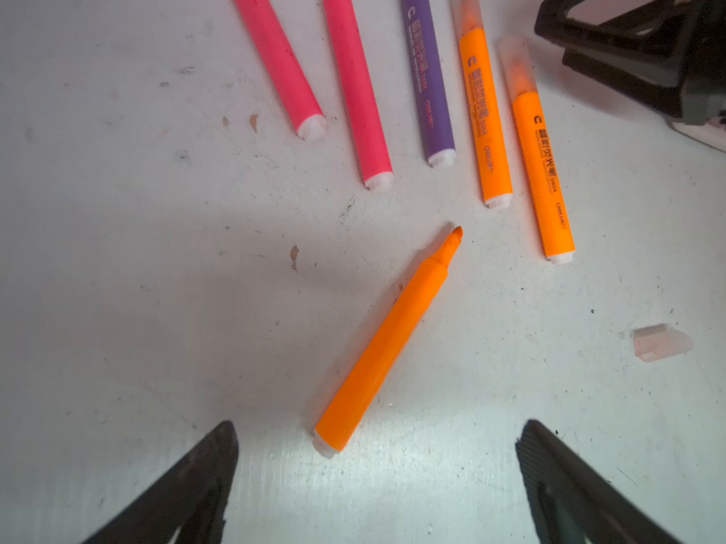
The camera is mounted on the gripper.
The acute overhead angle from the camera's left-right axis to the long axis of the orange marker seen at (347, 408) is 53 degrees.
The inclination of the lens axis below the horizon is 75 degrees.
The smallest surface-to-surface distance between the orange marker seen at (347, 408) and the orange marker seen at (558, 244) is 6 cm.
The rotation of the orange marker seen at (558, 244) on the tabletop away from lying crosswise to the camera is 84 degrees.
